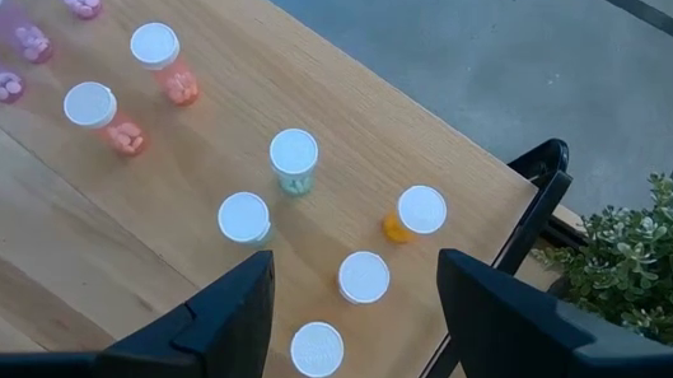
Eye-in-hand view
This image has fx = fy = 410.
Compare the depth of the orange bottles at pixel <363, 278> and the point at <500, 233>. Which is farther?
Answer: I'd go with the point at <500, 233>.
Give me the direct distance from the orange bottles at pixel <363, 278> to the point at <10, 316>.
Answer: About 371mm.
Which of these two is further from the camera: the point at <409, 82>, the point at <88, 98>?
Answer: The point at <409, 82> is the farther one.
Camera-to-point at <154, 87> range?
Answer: About 290mm from the camera.
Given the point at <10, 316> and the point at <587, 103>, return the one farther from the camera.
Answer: The point at <587, 103>, it's more distant.
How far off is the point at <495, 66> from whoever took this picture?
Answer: Depth: 1470mm.
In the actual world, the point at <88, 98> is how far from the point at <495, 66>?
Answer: Approximately 1477mm.
